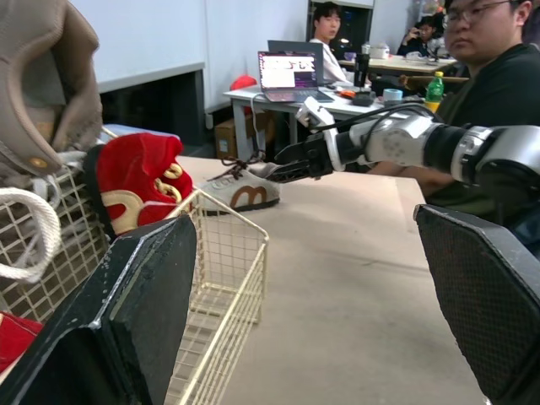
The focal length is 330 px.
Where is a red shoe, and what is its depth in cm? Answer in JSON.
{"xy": [137, 183], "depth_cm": 23.9}
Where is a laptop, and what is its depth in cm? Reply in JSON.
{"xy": [288, 73], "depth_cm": 164.4}
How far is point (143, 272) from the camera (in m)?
0.07
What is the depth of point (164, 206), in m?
0.26
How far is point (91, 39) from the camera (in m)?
0.21
